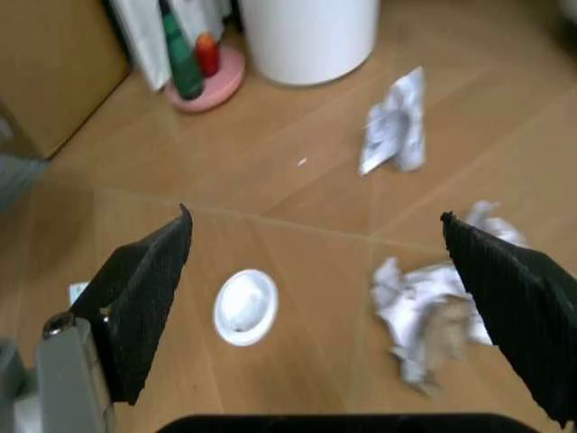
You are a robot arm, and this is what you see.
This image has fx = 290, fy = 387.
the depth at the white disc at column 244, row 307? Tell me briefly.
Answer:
Around 43.3 cm.
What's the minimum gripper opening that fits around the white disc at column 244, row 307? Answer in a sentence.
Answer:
It measures about 9.4 cm.
